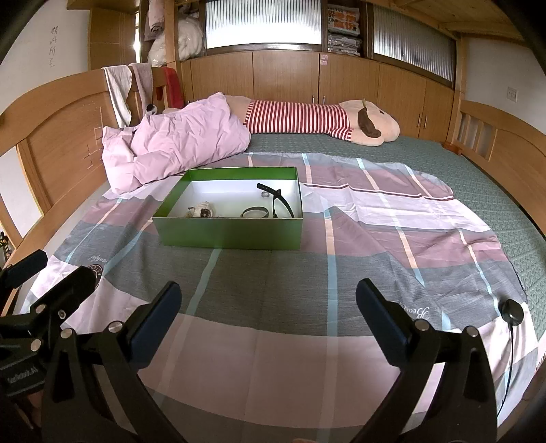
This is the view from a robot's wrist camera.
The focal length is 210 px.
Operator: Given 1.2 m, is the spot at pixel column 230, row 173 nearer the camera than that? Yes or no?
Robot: Yes.
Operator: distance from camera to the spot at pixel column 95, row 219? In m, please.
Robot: 0.457 m.
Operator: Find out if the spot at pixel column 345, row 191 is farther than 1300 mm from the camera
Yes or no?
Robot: No.
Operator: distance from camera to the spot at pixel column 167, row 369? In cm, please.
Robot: 20.2 cm.
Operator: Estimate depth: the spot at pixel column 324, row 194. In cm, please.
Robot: 51.8 cm.
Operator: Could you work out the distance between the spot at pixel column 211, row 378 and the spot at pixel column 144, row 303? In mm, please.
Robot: 166 mm.
